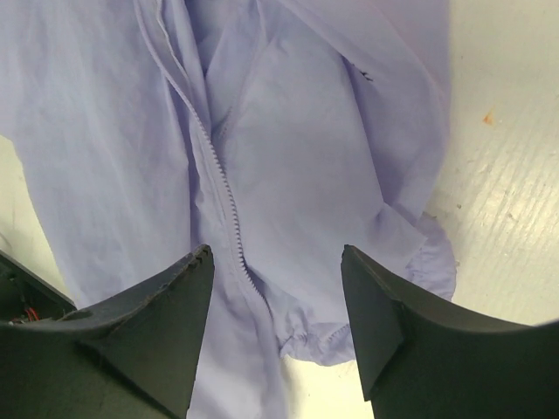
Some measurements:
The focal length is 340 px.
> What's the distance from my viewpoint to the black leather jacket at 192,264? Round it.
not in frame
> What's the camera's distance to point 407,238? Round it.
8 inches
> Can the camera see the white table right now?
yes
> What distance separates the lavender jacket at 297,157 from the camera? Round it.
9 inches
